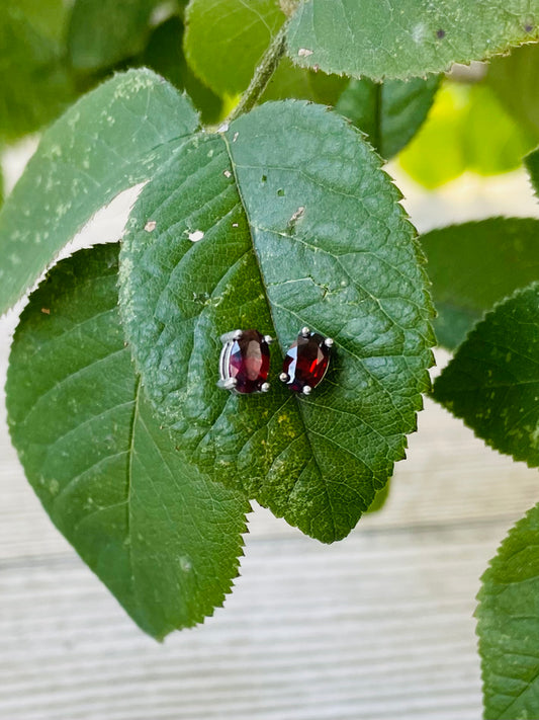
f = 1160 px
length the green leaf at column 281, row 284 please
In centimetres, please. -> Approx. 5.1 centimeters
Give me the width of the green leaf at column 281, row 284, please. In centimetres, please. -> Approx. 3.6 centimeters
What's the 3D distance the dark red stone at column 249, row 362 to the green leaf at column 281, row 284, in centimetres? -> Approx. 1.2 centimeters
Give me the depth of the garnet earring at column 306, row 362. In centimetres, please. -> Approx. 13.4 centimeters
The dark red stone at column 249, row 362 — depth, in centimetres? -> Approx. 13.3 centimeters
